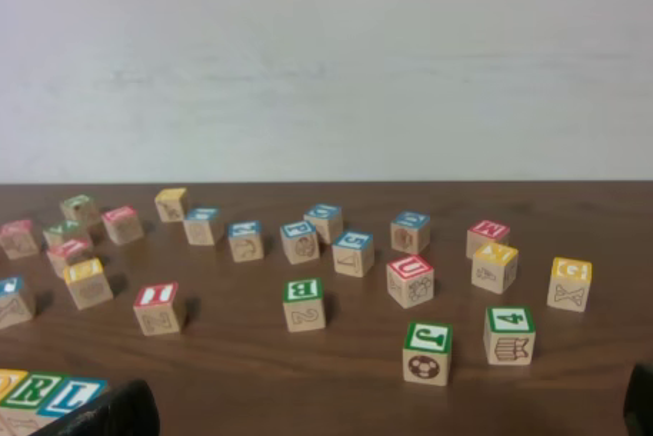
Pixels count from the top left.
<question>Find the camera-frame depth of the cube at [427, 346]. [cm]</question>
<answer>Roughly 31 centimetres from the viewpoint.</answer>
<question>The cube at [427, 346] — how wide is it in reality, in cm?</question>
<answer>That'd be about 3 centimetres.</answer>
